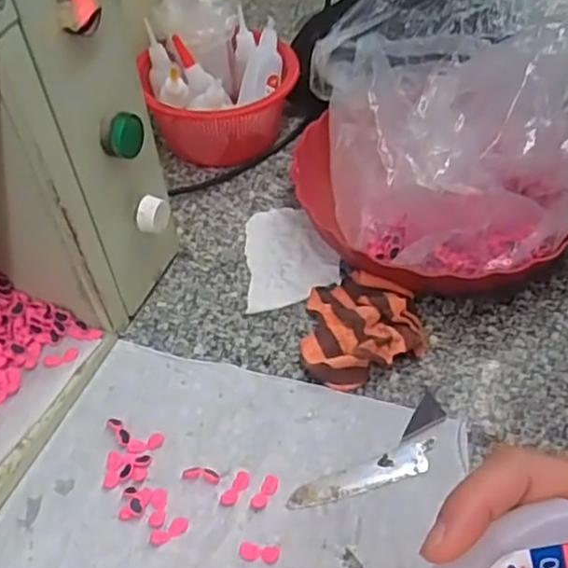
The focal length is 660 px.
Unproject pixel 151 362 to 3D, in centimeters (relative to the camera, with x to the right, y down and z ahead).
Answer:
(-9.8, 5.9, 49.2)

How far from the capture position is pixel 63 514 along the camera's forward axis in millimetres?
403

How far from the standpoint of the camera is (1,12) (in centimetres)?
34.2

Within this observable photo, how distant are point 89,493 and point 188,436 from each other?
0.241ft

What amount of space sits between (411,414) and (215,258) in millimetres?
220

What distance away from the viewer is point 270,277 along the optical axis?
54.8 cm

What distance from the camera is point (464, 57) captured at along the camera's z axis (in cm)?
58.6

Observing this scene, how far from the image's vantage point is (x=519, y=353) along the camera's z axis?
0.48 metres

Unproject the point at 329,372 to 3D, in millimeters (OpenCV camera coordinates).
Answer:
(33, 64, 469)

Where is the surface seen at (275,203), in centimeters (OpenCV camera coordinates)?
(-0.7, -7.1, 61.4)

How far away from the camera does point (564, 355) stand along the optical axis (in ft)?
1.57

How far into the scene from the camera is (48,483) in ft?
1.40

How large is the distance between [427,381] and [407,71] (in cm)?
30.9

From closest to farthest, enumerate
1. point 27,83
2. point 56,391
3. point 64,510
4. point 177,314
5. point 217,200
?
point 27,83 < point 64,510 < point 56,391 < point 177,314 < point 217,200

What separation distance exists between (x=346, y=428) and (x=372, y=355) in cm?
5.7

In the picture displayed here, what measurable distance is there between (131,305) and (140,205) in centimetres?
8.3

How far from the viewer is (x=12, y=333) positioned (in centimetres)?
48.4

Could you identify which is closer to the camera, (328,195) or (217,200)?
(328,195)

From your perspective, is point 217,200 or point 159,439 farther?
point 217,200

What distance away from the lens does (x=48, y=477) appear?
1.406ft

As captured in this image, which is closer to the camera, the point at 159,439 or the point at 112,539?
the point at 112,539

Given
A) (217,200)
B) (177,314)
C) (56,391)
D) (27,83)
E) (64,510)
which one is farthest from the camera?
(217,200)

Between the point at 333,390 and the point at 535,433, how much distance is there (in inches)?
5.57
